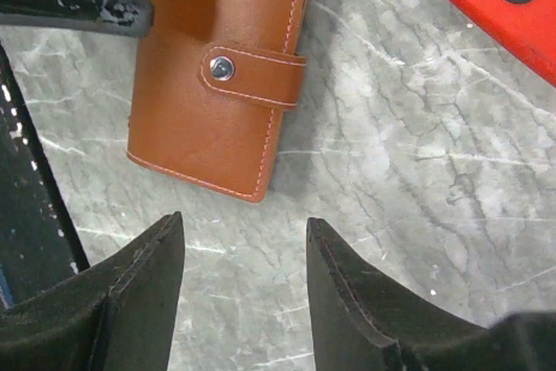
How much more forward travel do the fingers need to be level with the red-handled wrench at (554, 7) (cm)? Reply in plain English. The axial distance from the jaws to the red-handled wrench at (554, 7) is 6.7 cm.
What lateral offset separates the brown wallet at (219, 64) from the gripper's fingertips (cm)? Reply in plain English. The left/right gap between the gripper fingers and the brown wallet at (219, 64) measures 1.1 cm left.
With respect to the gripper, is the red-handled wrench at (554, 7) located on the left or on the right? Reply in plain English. The red-handled wrench at (554, 7) lies to the gripper's right.
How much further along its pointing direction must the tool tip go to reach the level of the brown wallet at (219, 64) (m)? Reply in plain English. Only counting the approach direction, the brown wallet at (219, 64) is forward of the fingertip plane by 0.080 m.
